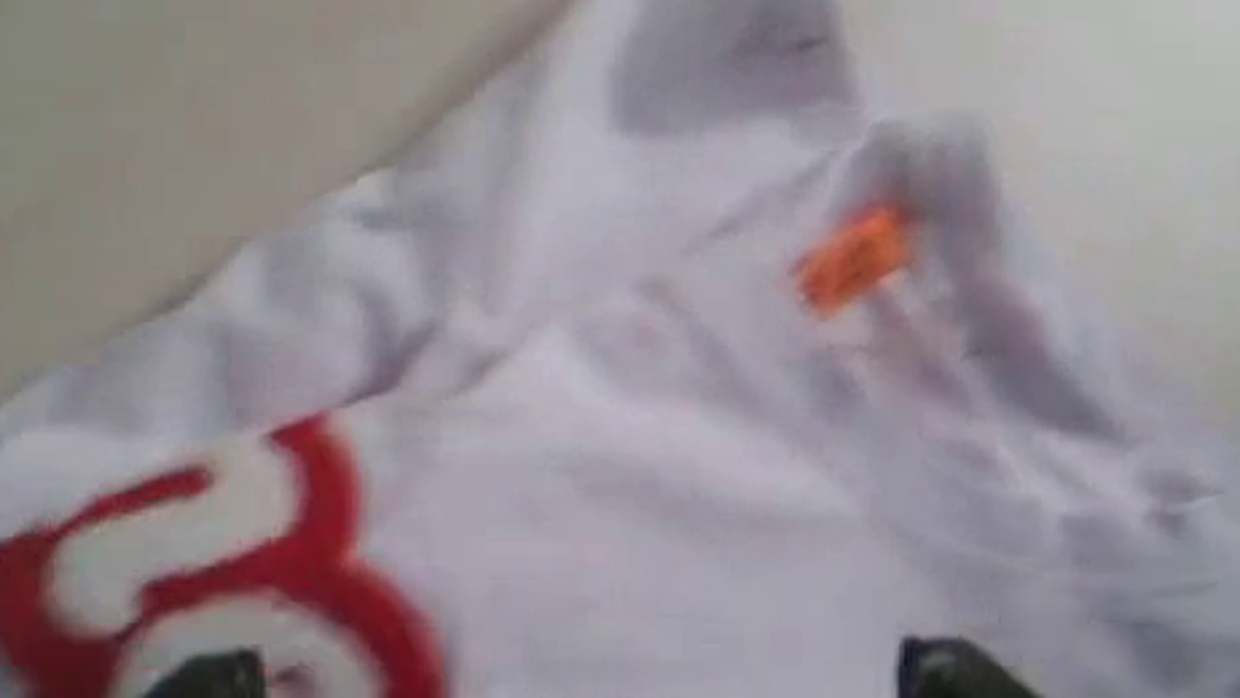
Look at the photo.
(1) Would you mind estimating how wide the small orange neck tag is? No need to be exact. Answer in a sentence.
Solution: Side to side, the width of the small orange neck tag is about 2 centimeters.
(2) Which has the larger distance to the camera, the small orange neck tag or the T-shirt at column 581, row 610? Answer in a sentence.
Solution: Between the small orange neck tag and the T-shirt at column 581, row 610, the one lying at greater depth is the small orange neck tag.
